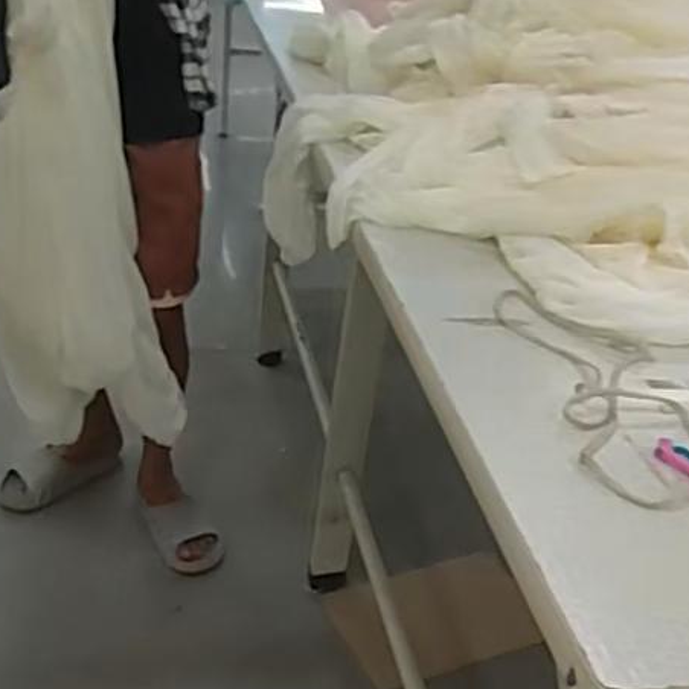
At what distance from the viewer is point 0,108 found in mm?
1122

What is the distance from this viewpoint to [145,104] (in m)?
1.224

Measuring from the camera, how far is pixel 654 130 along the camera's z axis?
91.5 centimetres

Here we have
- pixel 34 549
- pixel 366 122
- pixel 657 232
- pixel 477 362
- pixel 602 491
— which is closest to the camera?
pixel 602 491

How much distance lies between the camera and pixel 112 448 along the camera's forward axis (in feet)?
5.524

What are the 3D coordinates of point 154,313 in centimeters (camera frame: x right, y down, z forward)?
(-27.6, -4.3, 131.2)

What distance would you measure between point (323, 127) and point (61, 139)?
12.19 inches

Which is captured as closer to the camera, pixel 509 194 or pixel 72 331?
pixel 509 194

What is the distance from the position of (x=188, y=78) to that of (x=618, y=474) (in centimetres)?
86.8

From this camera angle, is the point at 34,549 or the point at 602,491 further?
the point at 34,549

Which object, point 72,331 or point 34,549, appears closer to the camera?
point 72,331

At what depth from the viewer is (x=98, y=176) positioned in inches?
44.48

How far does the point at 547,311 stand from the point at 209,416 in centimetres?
119.9

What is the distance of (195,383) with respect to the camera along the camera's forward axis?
1974 millimetres

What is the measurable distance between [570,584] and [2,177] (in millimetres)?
910

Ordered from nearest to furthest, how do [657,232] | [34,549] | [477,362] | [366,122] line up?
[477,362] → [657,232] → [366,122] → [34,549]

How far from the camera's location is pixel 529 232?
909mm

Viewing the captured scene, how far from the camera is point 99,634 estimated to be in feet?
4.443

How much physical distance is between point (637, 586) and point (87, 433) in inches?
51.64

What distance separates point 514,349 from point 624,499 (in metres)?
0.184

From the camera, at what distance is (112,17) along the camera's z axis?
1144mm

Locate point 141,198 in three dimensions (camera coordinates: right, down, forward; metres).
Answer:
(-0.278, -0.193, 1.252)

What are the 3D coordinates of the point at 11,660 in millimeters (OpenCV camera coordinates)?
(-503, 474, 1283)
